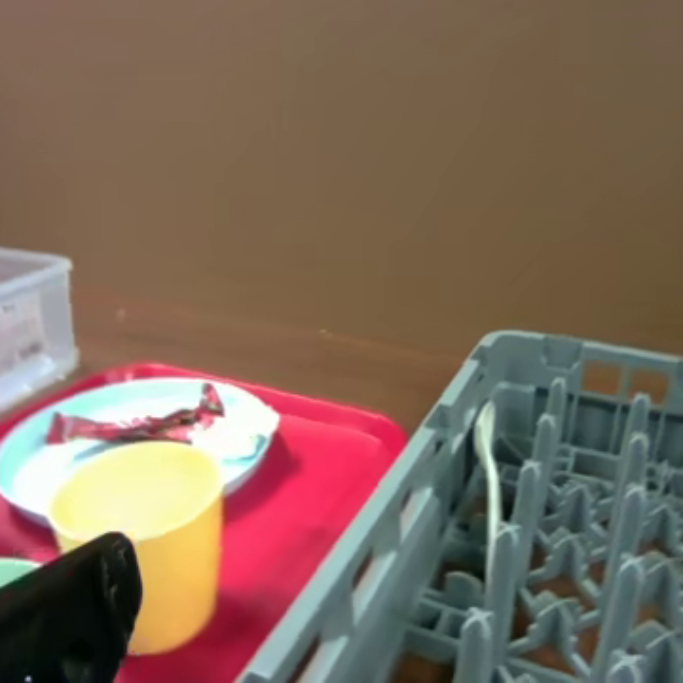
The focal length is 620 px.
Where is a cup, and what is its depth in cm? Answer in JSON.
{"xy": [145, 492], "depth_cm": 31.8}
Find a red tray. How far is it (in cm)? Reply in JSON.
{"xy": [334, 448], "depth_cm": 47.7}
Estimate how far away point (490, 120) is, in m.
0.57
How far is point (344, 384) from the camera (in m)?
0.58
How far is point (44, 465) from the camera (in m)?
0.43
